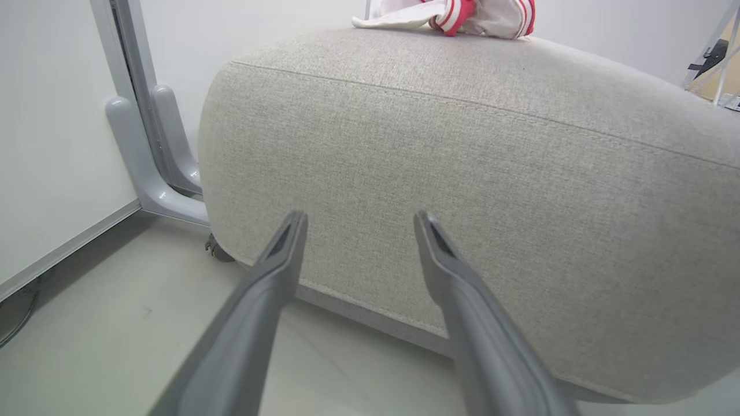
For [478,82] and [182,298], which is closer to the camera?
[478,82]

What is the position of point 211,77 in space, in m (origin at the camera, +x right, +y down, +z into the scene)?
(-0.308, -0.240, 0.551)

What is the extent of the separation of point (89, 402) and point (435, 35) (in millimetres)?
548

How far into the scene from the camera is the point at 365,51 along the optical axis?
0.245m

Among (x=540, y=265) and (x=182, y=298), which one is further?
(x=182, y=298)

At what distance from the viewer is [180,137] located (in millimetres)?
510

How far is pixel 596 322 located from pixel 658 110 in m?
0.163

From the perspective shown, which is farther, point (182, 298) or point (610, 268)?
point (182, 298)

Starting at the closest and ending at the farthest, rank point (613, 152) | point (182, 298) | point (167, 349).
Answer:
1. point (613, 152)
2. point (167, 349)
3. point (182, 298)

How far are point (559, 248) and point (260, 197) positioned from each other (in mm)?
254

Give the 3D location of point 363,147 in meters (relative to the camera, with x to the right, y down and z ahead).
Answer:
(-0.003, -0.040, 0.218)

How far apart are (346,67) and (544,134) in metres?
0.157

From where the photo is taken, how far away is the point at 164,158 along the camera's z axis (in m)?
0.494

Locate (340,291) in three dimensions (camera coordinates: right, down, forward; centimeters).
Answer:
(-2.9, 9.8, 29.9)

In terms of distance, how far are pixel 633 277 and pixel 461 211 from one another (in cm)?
12.5

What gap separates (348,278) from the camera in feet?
0.932

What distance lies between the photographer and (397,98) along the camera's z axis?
0.695 feet

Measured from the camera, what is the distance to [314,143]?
230mm

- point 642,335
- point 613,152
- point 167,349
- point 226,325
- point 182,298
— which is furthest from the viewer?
point 182,298

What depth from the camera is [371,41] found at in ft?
0.859

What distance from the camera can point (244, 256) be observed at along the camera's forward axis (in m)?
0.329

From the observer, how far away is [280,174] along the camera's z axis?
25.1cm

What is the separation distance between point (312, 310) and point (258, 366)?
0.381 metres
